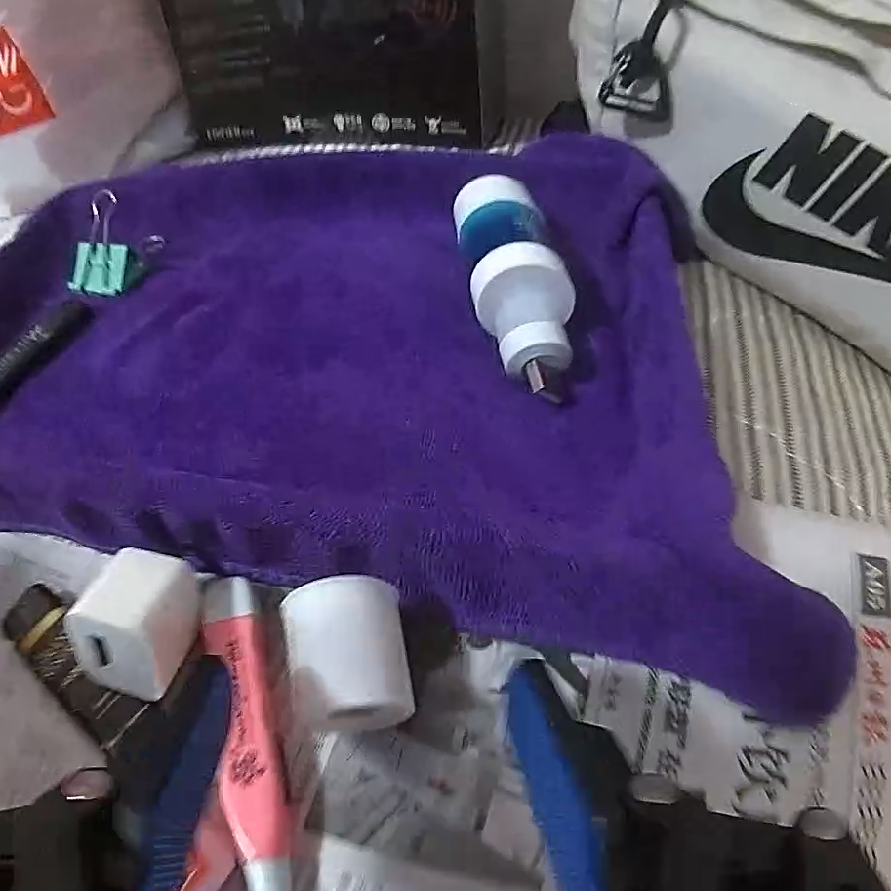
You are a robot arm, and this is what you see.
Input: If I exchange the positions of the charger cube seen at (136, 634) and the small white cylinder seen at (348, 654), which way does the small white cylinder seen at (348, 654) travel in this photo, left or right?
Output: left
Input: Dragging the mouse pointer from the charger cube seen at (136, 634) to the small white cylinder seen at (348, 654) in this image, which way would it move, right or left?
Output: right
